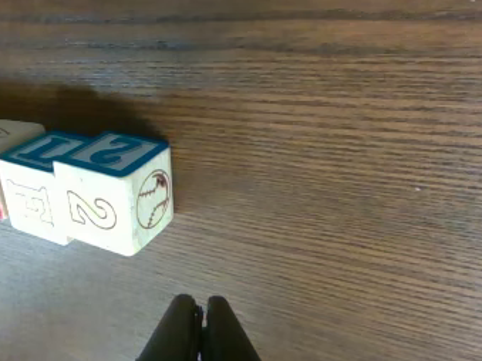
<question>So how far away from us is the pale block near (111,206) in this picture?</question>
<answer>0.149 metres</answer>
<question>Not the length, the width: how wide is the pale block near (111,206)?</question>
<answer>0.041 metres</answer>
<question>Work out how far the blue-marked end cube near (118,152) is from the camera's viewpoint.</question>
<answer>0.158 metres</answer>
